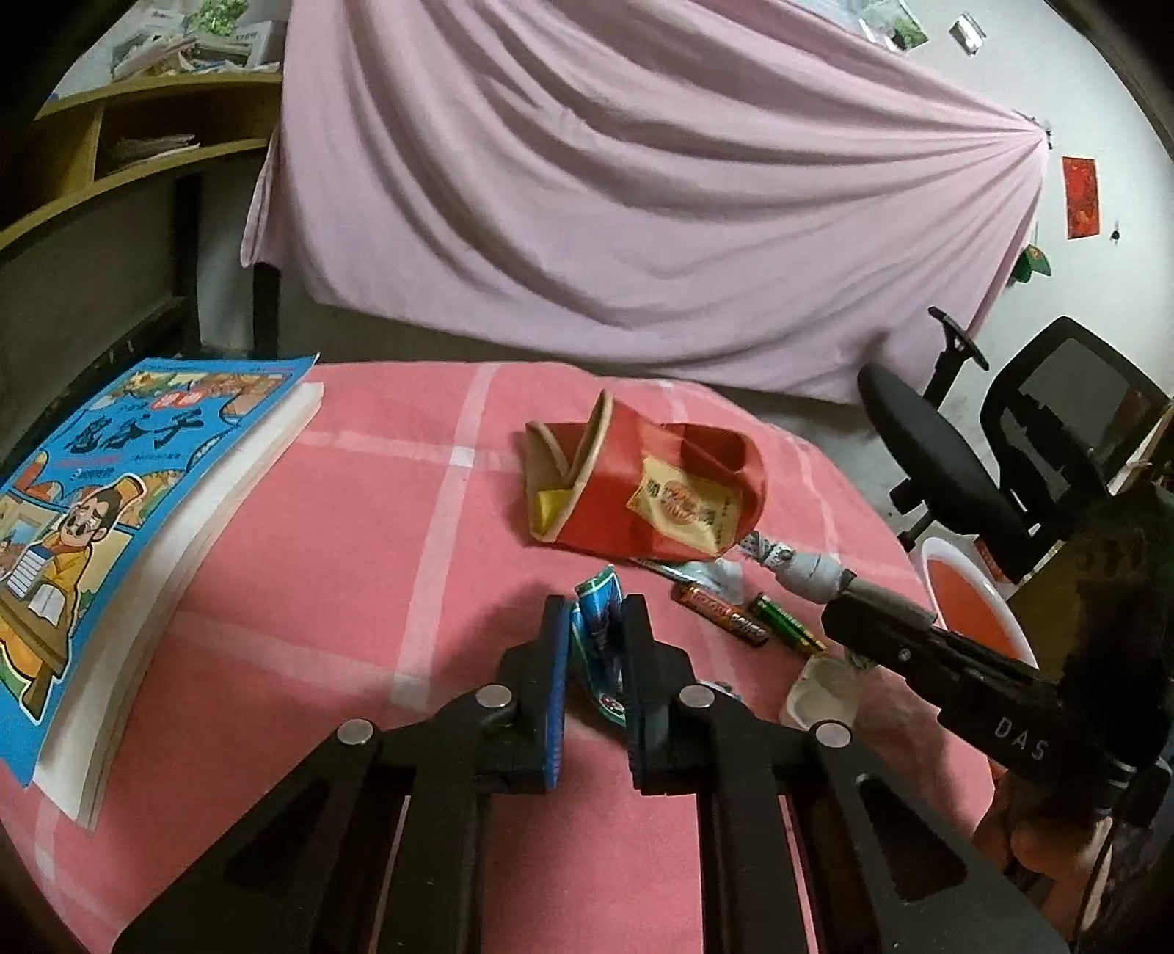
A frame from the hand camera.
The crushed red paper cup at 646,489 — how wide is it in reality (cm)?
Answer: 5.4cm.
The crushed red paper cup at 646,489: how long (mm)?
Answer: 96mm.
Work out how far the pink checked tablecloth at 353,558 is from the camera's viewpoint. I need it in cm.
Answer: 12.7cm.
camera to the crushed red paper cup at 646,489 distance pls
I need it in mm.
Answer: 159mm.
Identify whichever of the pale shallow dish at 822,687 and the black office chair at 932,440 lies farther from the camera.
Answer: The black office chair.
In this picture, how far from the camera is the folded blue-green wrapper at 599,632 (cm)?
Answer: 11.5cm.
